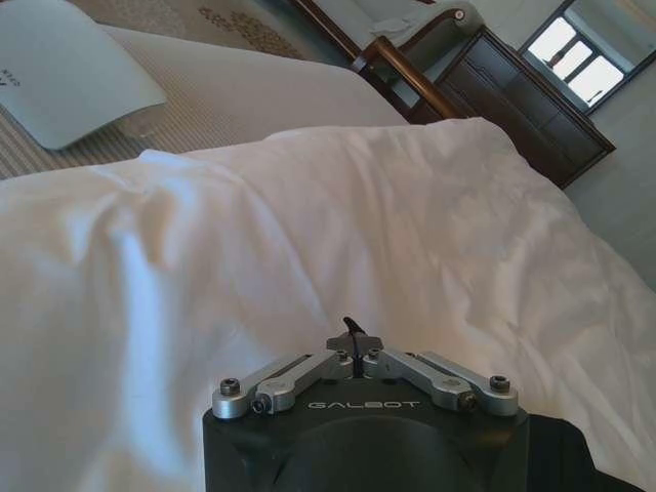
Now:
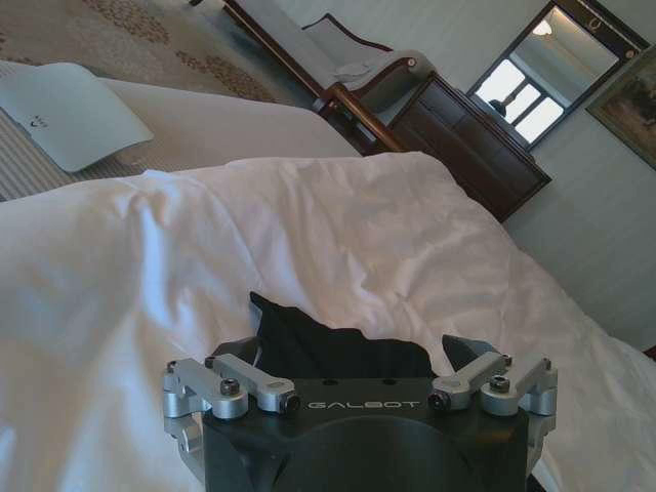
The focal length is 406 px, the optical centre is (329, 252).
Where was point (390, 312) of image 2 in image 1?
[512, 360]
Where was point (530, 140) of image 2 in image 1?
[588, 104]
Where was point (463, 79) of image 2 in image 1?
[515, 34]
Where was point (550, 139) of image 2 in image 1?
[611, 105]
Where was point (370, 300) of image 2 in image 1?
[482, 343]
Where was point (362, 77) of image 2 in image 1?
[402, 33]
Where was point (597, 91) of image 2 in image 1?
out of view
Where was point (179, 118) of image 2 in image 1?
[202, 77]
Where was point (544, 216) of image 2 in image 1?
[601, 190]
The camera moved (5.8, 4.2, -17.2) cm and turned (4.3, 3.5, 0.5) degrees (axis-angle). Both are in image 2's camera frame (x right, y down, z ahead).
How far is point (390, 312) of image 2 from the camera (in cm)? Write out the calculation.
Match in image 1: (512, 360)
Lens distortion: small
Corrected for the turn = (512, 360) rotated by (-4.3, -3.5, -0.5) degrees = (488, 389)
Parallax in x = 488 - 390 = 98 px
Pixels from centre = 488 - 329 = 159 px
Depth = (focal length × move right - pixels from centre × move ahead) / parallax = (406 × 5.8 - 159 × (-17.2)) / 98 = (2354.8 - (-2734.8)) / 98 = 5089.6 / 98 = 51.9 cm
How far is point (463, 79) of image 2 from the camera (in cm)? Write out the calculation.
Match in image 1: (515, 34)
Lens distortion: small
Corrected for the turn = (515, 34) rotated by (-4.3, -3.5, -0.5) degrees = (478, 75)
Parallax in x = 478 - 463 = 15 px
Pixels from centre = 478 - 329 = 149 px
Depth = (focal length × move right - pixels from centre × move ahead) / parallax = (406 × 5.8 - 149 × (-17.2)) / 15 = (2354.8 - (-2562.8)) / 15 = 4917.6 / 15 = 327.8 cm
